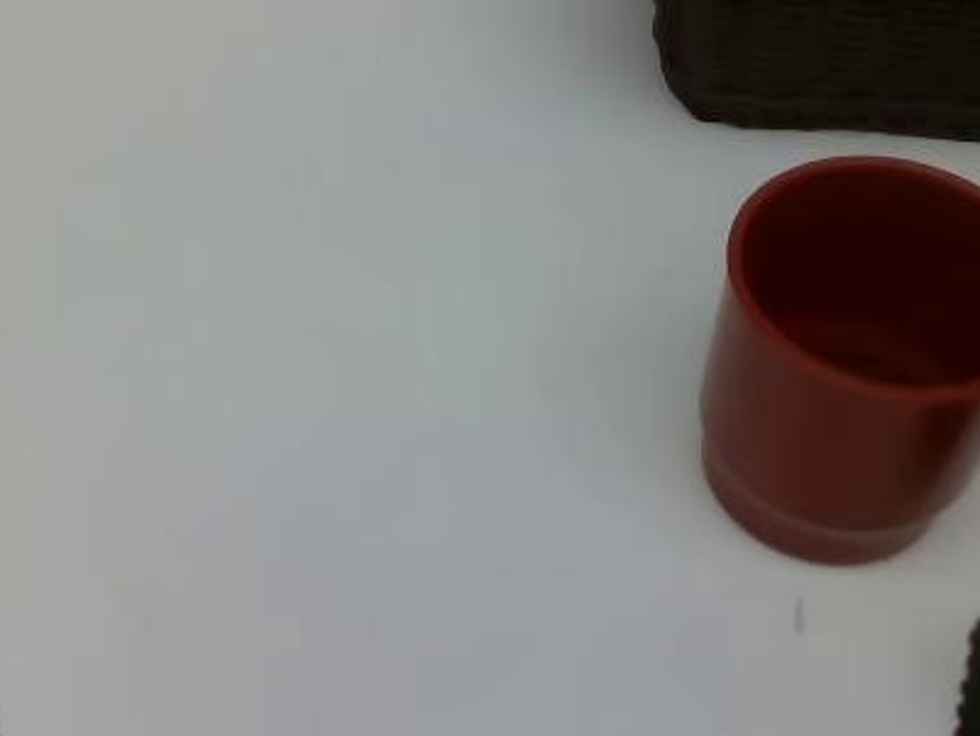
the red cup lateral side ... right
fingertips to the red cup along approach axis (centimetres) ... 28.9
